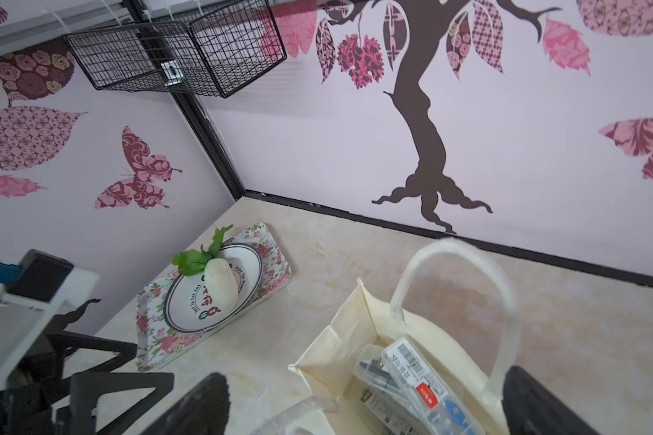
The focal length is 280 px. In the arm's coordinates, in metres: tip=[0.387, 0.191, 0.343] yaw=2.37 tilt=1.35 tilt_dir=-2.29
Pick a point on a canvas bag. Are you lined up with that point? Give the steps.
Canvas bag: pixel (368, 321)
Where the gripper would land if it went straight down: below the picture
Offset right in the picture ≈ -0.042 m
Offset up in the picture ≈ 0.171 m
Picture right, in the arm's axes = (cos(yaw), sin(yaw)) = (cos(2.37), sin(2.37)) = (-0.717, 0.697)
Picture up, in the arm's axes = (-sin(yaw), cos(yaw)) = (-0.697, -0.717)
Move = offset right × picture right + offset up × picture up = -0.042 × (-0.717, 0.697) + 0.171 × (-0.697, -0.717) = (-0.089, -0.152) m
Goal = tip + move = (0.387, 0.191) + (-0.089, -0.152) = (0.298, 0.039) m
Distance to move = √((-0.089)² + (-0.152)²) = 0.176 m
Lined up (within 0.02 m)? 0.176 ≥ 0.02, so no
